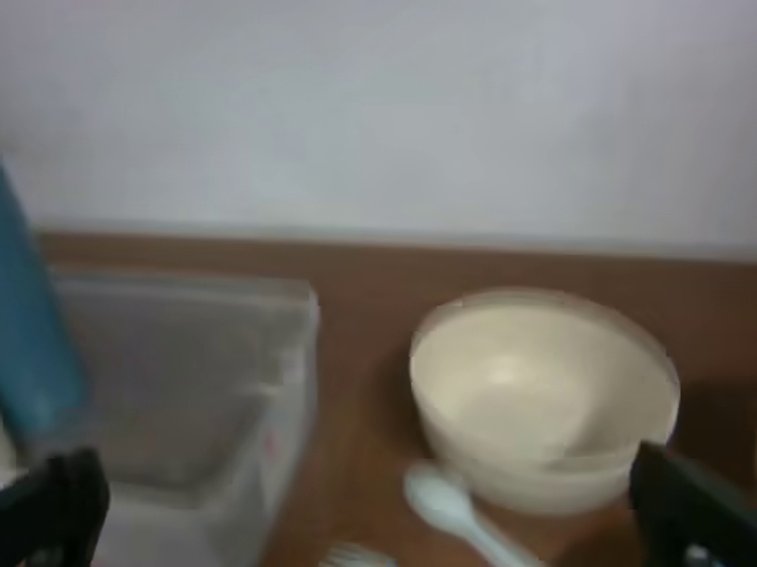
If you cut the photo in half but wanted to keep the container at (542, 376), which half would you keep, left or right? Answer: Right
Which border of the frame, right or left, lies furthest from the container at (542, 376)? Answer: Left
